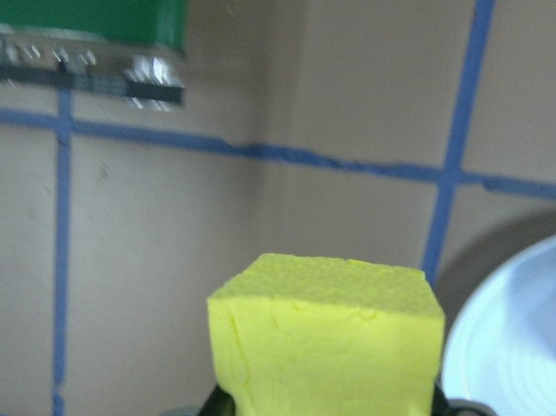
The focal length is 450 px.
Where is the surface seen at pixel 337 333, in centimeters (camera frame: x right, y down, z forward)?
(1.5, 3.1, 11.0)

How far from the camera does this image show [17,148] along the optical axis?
0.308 metres

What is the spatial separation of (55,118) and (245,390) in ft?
0.820

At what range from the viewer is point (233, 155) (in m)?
0.283

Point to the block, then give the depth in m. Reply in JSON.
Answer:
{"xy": [324, 354], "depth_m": 0.111}

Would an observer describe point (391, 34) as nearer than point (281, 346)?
No

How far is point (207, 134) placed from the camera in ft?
0.933

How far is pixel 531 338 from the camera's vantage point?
279 millimetres

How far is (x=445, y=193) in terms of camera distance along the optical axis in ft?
0.881

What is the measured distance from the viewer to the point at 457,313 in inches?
11.10

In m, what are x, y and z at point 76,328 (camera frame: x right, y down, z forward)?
(-0.146, 0.087, 0.331)

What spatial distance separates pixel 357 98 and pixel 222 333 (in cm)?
18.4

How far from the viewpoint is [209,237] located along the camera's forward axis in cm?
29.7

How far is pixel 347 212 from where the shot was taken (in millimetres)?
278

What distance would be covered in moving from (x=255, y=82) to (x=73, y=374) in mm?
252

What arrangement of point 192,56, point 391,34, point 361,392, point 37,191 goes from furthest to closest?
point 37,191 > point 192,56 > point 391,34 > point 361,392

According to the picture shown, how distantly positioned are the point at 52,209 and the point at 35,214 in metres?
0.013

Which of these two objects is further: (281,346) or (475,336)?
(475,336)
